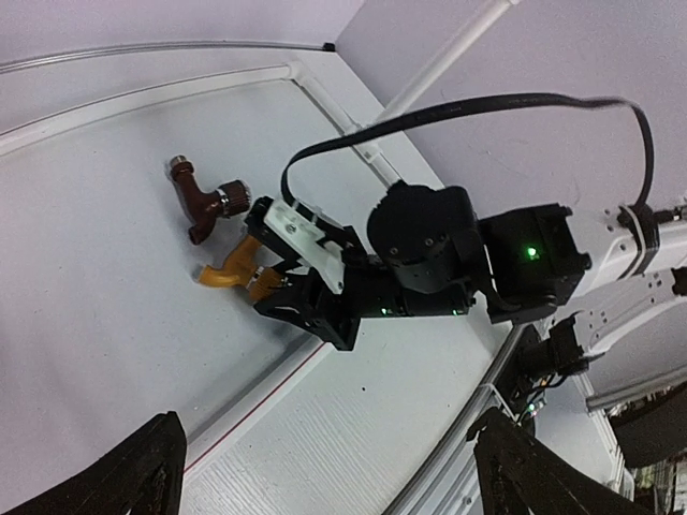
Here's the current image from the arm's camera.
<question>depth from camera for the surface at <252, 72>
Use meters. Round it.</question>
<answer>Somewhere near 0.55 meters.</answer>
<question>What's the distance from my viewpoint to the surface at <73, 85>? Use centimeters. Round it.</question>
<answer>Roughly 37 centimeters.</answer>
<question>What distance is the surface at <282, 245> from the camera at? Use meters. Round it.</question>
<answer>About 0.29 meters from the camera.</answer>
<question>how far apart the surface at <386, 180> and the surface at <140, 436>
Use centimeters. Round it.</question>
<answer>That's roughly 58 centimeters.</answer>
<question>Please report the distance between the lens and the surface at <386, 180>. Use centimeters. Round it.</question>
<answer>Around 61 centimeters.</answer>
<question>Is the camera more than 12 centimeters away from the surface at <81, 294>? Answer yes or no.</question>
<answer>Yes.</answer>
